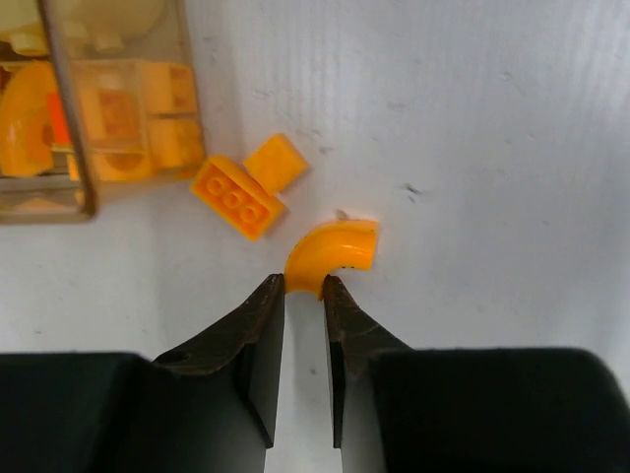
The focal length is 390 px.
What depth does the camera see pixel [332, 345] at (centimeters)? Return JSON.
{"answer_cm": 8.1}
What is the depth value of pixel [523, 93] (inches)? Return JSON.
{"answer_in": 4.7}
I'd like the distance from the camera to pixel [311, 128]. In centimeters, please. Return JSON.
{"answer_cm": 13.7}
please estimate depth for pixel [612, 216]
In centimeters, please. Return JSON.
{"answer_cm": 12.2}
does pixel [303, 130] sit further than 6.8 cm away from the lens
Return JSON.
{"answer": true}
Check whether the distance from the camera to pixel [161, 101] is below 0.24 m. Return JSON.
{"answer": true}
